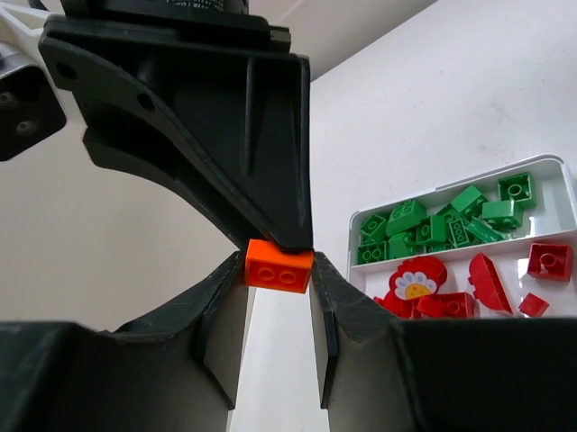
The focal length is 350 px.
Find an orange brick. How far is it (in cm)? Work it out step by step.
Location: (271, 269)
Edges: (245, 261), (310, 271)
Apparent size = √((310 − 245)² + (271 − 261)²) = 66 px
Real size ≈ 2.3 cm
Depth = focal length × real size / apparent size = 350 × 2.3 / 66 = 12.2 cm
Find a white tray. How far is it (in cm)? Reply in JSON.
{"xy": [552, 222], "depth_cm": 36.4}
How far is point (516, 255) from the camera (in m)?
0.376
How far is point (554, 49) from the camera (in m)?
0.441
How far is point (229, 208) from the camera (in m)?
0.153
